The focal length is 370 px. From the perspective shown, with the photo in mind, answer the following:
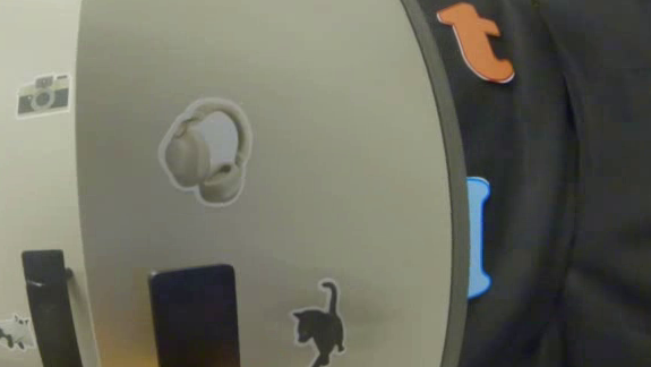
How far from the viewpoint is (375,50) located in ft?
0.82

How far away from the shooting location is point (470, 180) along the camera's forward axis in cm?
82.6

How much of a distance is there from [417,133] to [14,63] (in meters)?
0.32

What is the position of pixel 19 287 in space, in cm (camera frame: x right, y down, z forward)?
(-22.0, 8.3, 18.5)

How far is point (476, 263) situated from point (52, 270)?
85.0cm

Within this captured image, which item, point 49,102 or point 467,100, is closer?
point 49,102

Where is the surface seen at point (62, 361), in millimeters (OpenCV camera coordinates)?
(-167, 135, 166)

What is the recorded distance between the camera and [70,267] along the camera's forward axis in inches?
7.87

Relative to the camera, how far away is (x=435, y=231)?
10.20 inches

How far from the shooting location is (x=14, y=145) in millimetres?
196

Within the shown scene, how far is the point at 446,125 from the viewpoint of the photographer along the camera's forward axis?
27.7cm

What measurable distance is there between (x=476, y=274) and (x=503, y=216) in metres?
0.17

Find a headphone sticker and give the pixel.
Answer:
(205, 152)

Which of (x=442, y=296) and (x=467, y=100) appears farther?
(x=467, y=100)

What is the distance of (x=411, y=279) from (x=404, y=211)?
0.05 metres

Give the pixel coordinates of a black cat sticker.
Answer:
(318, 326)

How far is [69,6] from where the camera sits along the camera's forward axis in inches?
8.77

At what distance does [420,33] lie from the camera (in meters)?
0.29

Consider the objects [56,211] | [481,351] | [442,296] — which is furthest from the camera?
[481,351]
